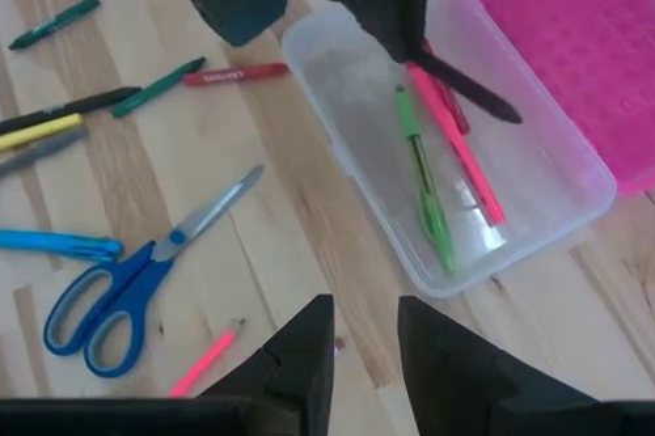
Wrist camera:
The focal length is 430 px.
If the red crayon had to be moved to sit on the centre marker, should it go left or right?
right
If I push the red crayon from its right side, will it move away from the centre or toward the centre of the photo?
away from the centre
